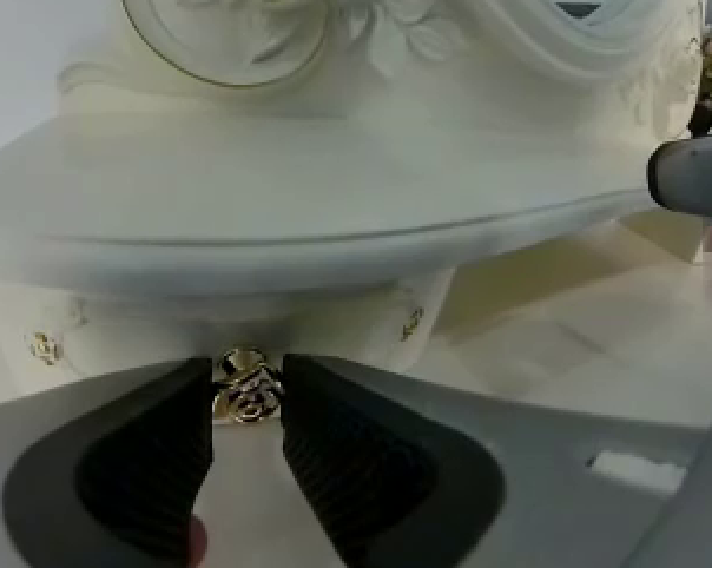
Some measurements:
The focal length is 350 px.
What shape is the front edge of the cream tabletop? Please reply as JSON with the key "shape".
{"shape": "curved"}

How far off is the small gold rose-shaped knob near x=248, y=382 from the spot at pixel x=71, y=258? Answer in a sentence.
Going straight from the spot at pixel x=71, y=258 to the small gold rose-shaped knob near x=248, y=382 covers 6.4 cm.

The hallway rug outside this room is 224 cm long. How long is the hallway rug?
The hallway rug is 224 cm long.

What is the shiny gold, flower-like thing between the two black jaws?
A decorative drawer knob

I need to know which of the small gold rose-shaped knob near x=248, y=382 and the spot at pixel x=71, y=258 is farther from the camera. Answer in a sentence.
Between the small gold rose-shaped knob near x=248, y=382 and the spot at pixel x=71, y=258, the object deeper in the scene is the small gold rose-shaped knob near x=248, y=382.

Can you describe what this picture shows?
A gripper with two dark, ridged jaws is closing around an ornate metallic knob on a cream-coloured piece of furniture with carved decoration.

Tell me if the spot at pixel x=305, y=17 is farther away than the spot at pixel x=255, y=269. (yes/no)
yes

